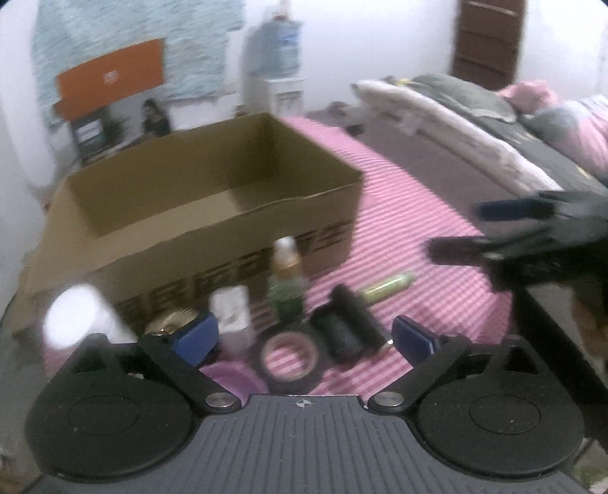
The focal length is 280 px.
### Depth of the spot at x=241, y=186 from the viewer, in centimeters?
approx. 41 cm

### How much is the distance from the spot at x=414, y=40 to the spot at x=399, y=71, in centimeters?
approx. 37 cm

### Which is further into the scene, the spot at x=304, y=54 or the spot at x=435, y=68?
the spot at x=435, y=68

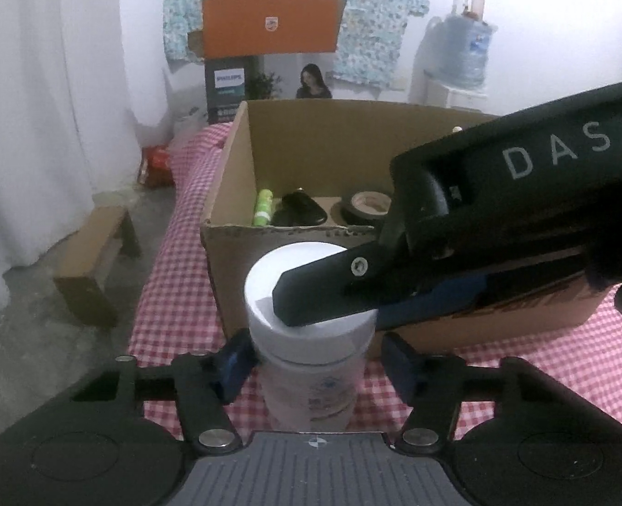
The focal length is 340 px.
### Depth of the spot at x=85, y=78 from the viewer, in centimeters?
approx. 96 cm

### How much is the distance from the spot at x=373, y=191 to the spot at x=551, y=398, in centimeters?
approx. 31 cm

### Which is further into the scene, the spot at x=373, y=191 or the spot at x=551, y=398?
the spot at x=373, y=191

